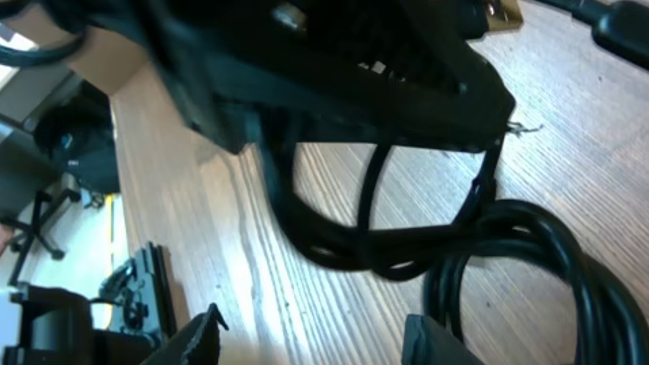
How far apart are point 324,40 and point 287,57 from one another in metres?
0.017

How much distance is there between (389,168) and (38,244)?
2.558m

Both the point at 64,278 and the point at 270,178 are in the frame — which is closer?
the point at 270,178

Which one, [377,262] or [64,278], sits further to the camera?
[64,278]

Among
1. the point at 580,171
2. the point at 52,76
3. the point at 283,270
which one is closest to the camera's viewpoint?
the point at 580,171

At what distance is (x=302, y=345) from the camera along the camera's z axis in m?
0.376

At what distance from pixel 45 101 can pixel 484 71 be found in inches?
96.93

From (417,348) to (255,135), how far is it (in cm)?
7.4

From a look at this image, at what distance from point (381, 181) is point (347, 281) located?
0.308 feet

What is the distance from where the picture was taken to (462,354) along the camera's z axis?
74 millimetres

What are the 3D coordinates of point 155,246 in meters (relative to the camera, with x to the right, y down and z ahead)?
(-0.210, 0.079, 0.542)

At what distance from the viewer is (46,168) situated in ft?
7.808

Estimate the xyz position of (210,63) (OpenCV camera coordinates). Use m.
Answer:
(-0.028, -0.030, 0.108)

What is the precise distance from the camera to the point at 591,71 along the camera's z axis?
338mm

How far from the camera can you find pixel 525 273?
0.306 m

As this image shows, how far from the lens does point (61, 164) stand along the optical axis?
200.2 centimetres

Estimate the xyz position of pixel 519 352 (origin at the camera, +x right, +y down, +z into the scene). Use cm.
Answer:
(12.7, 11.1, 29.0)

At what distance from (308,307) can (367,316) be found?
5.9 centimetres

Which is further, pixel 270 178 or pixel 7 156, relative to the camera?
pixel 7 156

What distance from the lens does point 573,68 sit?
34.7 cm

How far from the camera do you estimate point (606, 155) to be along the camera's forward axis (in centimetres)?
30.9

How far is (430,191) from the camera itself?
1.213 feet

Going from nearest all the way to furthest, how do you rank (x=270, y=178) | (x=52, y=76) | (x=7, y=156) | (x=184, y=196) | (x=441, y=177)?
(x=270, y=178) → (x=441, y=177) → (x=184, y=196) → (x=52, y=76) → (x=7, y=156)
